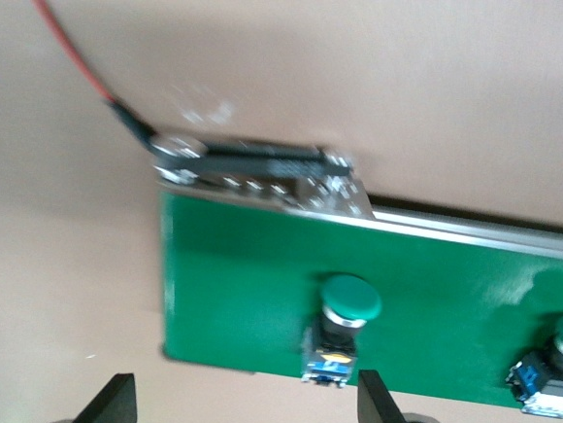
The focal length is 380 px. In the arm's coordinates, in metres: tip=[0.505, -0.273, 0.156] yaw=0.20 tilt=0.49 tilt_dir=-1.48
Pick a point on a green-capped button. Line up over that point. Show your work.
Green-capped button: at (348, 296)
Where the gripper would land: (264, 249)
Offset right in the image ≈ 0.056 m
Offset up in the image ≈ -0.027 m
Image right, in the arm's axes = (cos(yaw), sin(yaw)) = (cos(0.20), sin(0.20)) = (0.980, 0.199)
Image up, in the arm's axes = (-sin(yaw), cos(yaw)) = (-0.199, 0.980)
Move = offset right × image right + offset up × image up = 0.056 × (0.980, 0.199) + (-0.027) × (-0.199, 0.980) = (0.060, -0.015) m
Goal = tip + move = (0.505, -0.273) + (0.060, -0.015) = (0.565, -0.288) m
Distance to move = √(0.060² + (-0.015)²) = 0.062 m
Already lined up (within 0.02 m)? 0.062 ≥ 0.02, so no
